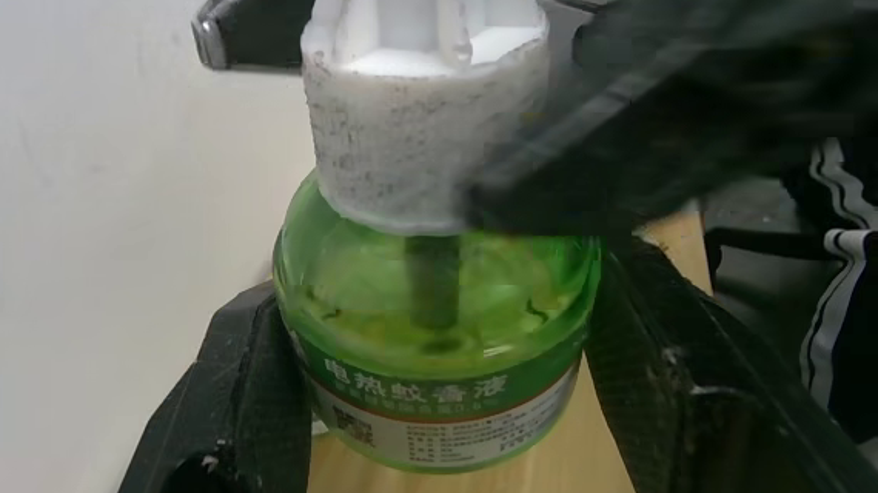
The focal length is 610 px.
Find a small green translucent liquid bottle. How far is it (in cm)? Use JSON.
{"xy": [438, 344], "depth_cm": 6.8}
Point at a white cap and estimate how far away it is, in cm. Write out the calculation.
Location: (427, 50)
Opposite edges: (302, 50), (547, 50)
Size in pixels = 547 - 302 = 245 px
Real size ≈ 2.4 cm
Distance from the camera = focal length * real size / size in pixels = 610 * 2.4 / 245 = 6.0 cm
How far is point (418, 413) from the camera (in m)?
0.071
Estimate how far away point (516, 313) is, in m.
0.069
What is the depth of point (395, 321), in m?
0.068
